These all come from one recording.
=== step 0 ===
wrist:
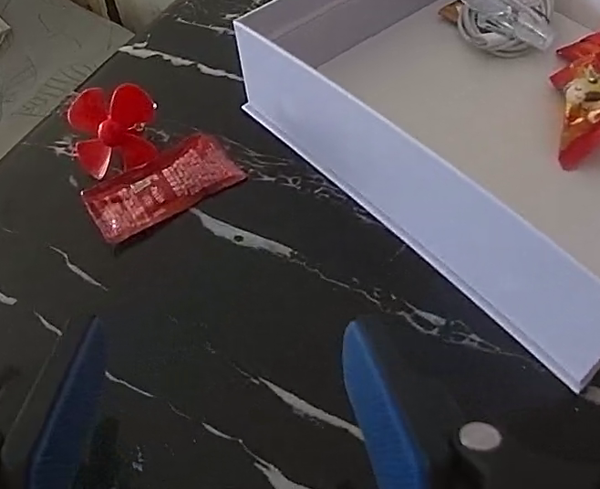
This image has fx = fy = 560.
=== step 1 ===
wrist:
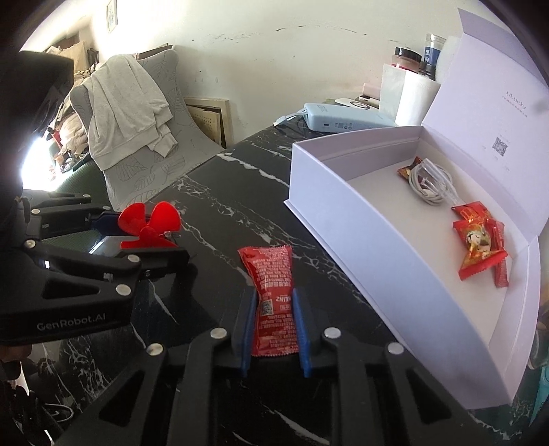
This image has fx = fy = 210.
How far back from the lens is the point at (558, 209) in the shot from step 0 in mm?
Around 248 mm.
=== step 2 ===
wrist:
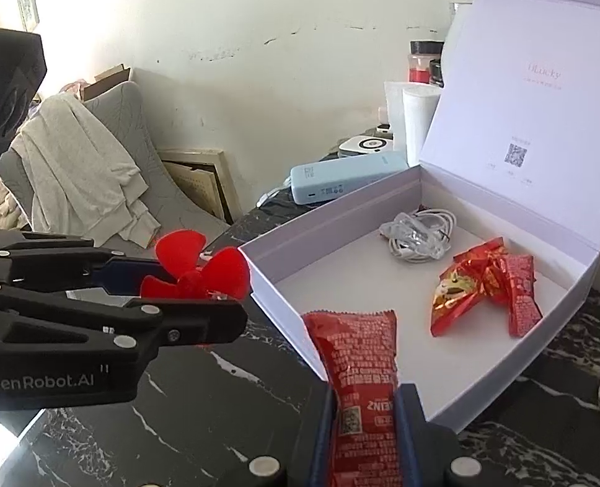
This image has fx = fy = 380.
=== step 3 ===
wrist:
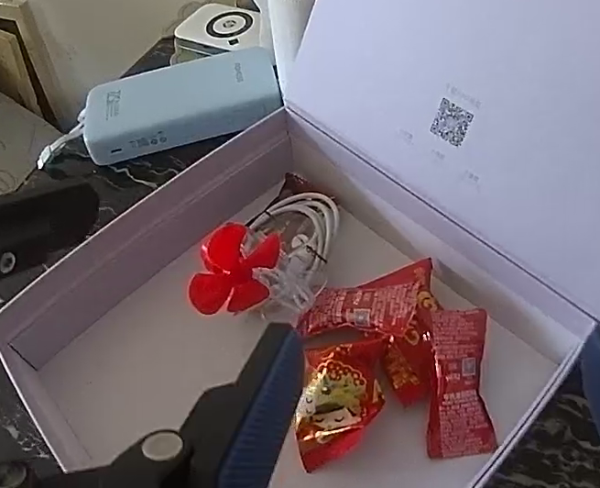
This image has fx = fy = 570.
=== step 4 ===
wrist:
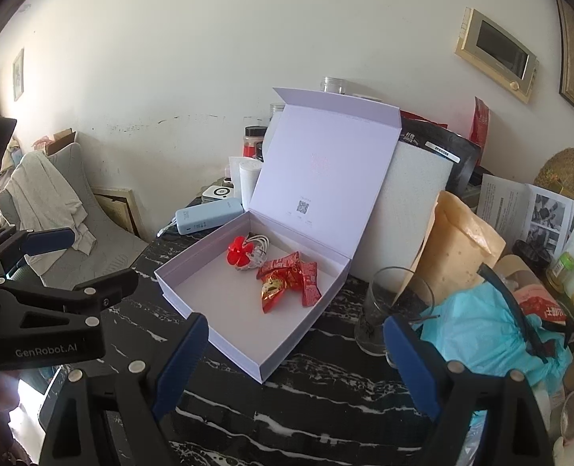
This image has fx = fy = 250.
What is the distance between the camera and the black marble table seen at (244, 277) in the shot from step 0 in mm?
244 mm or so.
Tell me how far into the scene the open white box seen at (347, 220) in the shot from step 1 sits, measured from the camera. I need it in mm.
Maybe 119 mm.
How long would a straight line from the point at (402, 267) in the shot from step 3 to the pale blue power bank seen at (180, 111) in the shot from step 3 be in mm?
Somewhere around 199 mm.
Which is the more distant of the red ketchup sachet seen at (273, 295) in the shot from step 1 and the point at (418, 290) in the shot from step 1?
That's the red ketchup sachet seen at (273, 295) in the shot from step 1.
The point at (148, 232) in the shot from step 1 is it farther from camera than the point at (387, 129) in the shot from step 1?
No.
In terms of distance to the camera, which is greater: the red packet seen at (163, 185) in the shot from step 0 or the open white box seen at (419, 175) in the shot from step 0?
I'd go with the red packet.
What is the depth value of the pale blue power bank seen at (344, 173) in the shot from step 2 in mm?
Its depth is about 480 mm.
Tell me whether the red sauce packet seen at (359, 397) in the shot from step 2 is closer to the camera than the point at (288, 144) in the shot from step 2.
Yes.
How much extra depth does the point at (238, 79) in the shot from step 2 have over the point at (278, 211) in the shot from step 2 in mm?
Around 333 mm, I think.
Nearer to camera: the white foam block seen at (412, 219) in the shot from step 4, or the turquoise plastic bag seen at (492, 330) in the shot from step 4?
The turquoise plastic bag is closer to the camera.
